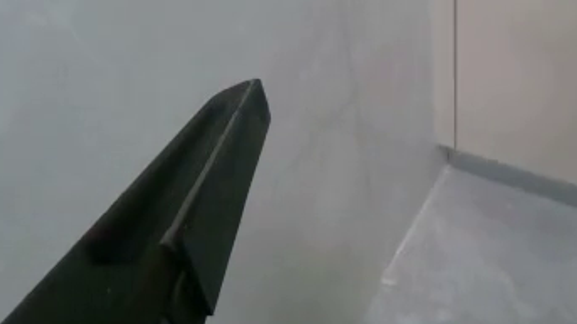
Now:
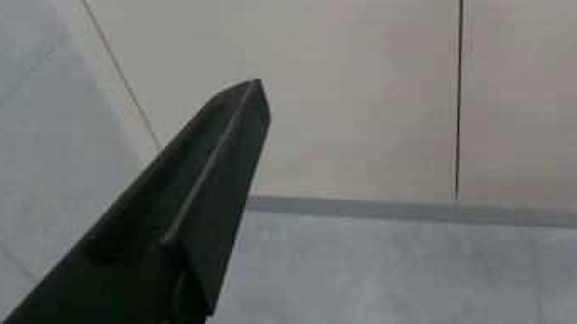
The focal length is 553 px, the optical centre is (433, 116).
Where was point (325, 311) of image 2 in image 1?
[561, 280]
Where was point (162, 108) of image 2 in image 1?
[481, 73]
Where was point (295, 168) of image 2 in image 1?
[570, 149]
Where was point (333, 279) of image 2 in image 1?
[570, 255]
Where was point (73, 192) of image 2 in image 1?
[406, 125]
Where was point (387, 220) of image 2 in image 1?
out of view
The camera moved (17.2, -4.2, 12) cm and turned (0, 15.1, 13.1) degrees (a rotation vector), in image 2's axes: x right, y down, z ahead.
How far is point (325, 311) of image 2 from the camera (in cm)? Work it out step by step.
In image 1: (561, 280)
Lens distortion: small
Without the rotation = (561, 280) rotated by (0, -15.1, -13.1) degrees = (447, 259)
Disparity in x = 447 - 325 = 122 px
Pixels from centre = 447 - 433 = 14 px
Depth = (focal length * move right - pixels from centre * move ahead) / disparity = (553 * 17.2 - 14 * 12) / 122 = (9511.6 - 168) / 122 = 9343.6 / 122 = 76.6 cm
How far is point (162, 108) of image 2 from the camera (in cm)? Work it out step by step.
In image 1: (481, 73)
Lens distortion: small
Without the rotation = (481, 73) rotated by (0, -15.1, -13.1) degrees = (324, 79)
Disparity in x = 324 - 162 = 162 px
Pixels from centre = 324 - 433 = -109 px
Depth = (focal length * move right - pixels from centre * move ahead) / disparity = (553 * 17.2 - (-109) * 12) / 162 = (9511.6 - (-1308)) / 162 = 10819.6 / 162 = 66.8 cm
